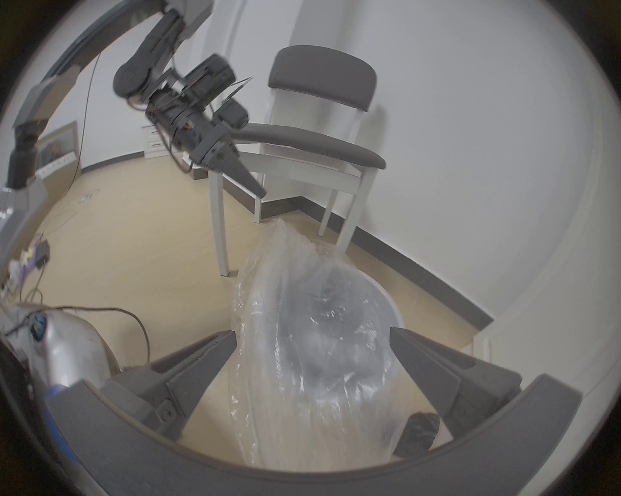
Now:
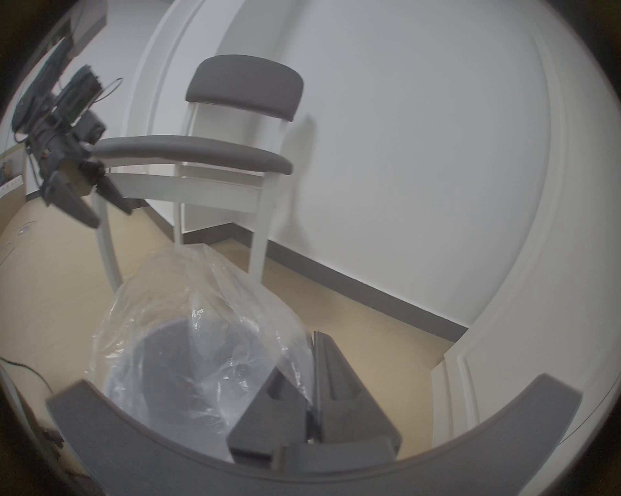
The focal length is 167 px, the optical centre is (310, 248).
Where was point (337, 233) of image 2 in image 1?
[399, 216]
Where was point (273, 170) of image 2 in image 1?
[374, 165]
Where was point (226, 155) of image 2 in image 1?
[344, 152]
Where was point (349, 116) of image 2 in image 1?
[418, 111]
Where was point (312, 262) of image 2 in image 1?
[373, 238]
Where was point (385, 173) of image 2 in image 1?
[447, 167]
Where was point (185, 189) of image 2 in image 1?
[305, 172]
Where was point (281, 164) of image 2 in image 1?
[380, 162]
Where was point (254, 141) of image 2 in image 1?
[327, 126]
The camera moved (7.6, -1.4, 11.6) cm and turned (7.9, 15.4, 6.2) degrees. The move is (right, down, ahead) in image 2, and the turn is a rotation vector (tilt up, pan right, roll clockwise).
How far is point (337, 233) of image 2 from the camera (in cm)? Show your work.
In image 1: (399, 216)
Lens distortion: too large to triangulate
Depth by eye: about 64.2 cm
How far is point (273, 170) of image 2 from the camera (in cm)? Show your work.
In image 1: (374, 165)
Lens distortion: too large to triangulate
Depth by eye: about 21.8 cm
